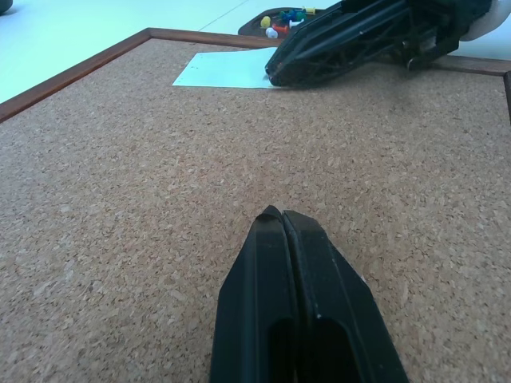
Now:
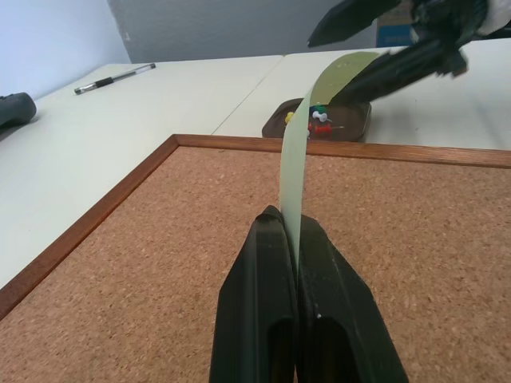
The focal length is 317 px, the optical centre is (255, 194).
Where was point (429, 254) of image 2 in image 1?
[369, 133]
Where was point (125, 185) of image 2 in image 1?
[88, 64]
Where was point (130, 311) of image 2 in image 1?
[67, 158]
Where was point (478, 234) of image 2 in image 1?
[422, 121]
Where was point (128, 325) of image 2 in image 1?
[62, 168]
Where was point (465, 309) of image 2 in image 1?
[387, 173]
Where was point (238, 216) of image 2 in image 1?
[193, 94]
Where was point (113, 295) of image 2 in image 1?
[54, 146]
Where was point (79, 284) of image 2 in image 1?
[22, 137]
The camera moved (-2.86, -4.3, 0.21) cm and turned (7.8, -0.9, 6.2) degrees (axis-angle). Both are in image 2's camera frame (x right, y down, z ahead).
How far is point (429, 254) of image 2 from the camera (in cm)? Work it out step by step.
Match in image 1: (369, 133)
Lens distortion: small
Without the rotation = (369, 133) rotated by (-7.8, 0.9, -6.2) degrees = (368, 165)
Disparity in y = 165 − 254 = -89 px
Pixels from centre = 165 − 194 = -29 px
Depth = (focal length × move down − pixels from centre × move ahead) ÷ disparity = (317 × (-4.3) − (-29) × 0.21) ÷ (-89) = (-1363.1 − (-6.09)) ÷ (-89) = -1357.01 ÷ (-89) = 15.2 cm
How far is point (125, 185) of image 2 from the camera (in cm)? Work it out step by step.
Match in image 1: (88, 64)
Lens distortion: small
Without the rotation = (88, 64) rotated by (-7.8, 0.9, -6.2) degrees = (91, 130)
Disparity in y = 130 − 185 = -55 px
Pixels from centre = 130 − 194 = -64 px
Depth = (focal length × move down − pixels from centre × move ahead) ÷ disparity = (317 × (-4.3) − (-64) × 0.21) ÷ (-55) = (-1363.1 − (-13.44)) ÷ (-55) = -1349.66 ÷ (-55) = 24.5 cm
